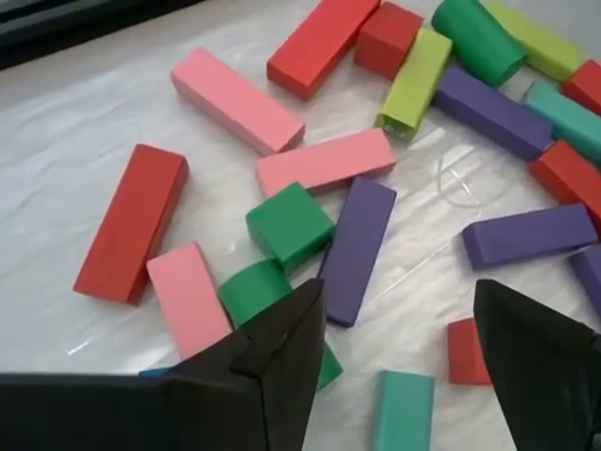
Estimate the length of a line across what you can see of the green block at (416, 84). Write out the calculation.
Actual size ~ 2.4 cm
Endpoints: (397, 75), (434, 92)
Apparent size = sqrt((434 - 397)**2 + (92 - 75)**2) = 41 px
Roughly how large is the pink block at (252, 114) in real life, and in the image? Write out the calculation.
Actual size ~ 7.6 cm
Endpoints: (181, 62), (293, 145)
Apparent size = sqrt((293 - 181)**2 + (145 - 62)**2) = 139 px
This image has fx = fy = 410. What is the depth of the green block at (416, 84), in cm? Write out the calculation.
Depth = focal length * actual size / apparent size = 410 * 2.4 / 41 = 24.0 cm
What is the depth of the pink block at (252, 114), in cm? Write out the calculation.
Depth = focal length * actual size / apparent size = 410 * 7.6 / 139 = 22.4 cm
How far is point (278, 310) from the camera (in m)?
0.085
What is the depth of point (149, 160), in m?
0.201
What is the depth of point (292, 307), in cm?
8.6
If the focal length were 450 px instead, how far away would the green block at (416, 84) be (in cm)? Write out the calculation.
Depth = focal length * actual size / apparent size = 450 * 2.4 / 41 = 26.3 cm
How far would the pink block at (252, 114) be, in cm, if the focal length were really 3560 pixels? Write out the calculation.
Depth = focal length * actual size / apparent size = 3560 * 7.6 / 139 = 194.6 cm
